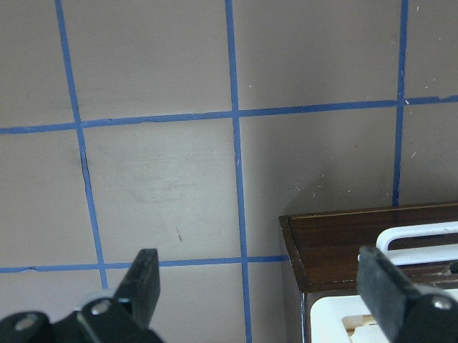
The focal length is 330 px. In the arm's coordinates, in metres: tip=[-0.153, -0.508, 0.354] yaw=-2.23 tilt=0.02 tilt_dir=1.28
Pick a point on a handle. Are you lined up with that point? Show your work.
Handle: at (441, 253)
Spot straight below the gripper: (251, 147)
Offset right in the picture ≈ 0.209 m
Offset up in the picture ≈ -0.100 m
Picture right, in the arm's axes = (cos(yaw), sin(yaw)) = (cos(-2.23), sin(-2.23)) = (-0.612, -0.790)
Picture up, in the arm's axes = (-sin(yaw), cos(yaw)) = (0.790, -0.612)
Move = offset right × picture right + offset up × picture up = 0.209 × (-0.612, -0.790) + (-0.100) × (0.790, -0.612) = (-0.207, -0.104) m
Goal = tip + move = (-0.153, -0.508) + (-0.207, -0.104) = (-0.360, -0.612) m
Distance to move = √((-0.207)² + (-0.104)²) = 0.232 m
Lined up (within 0.02 m)? 0.232 ≥ 0.02, so no
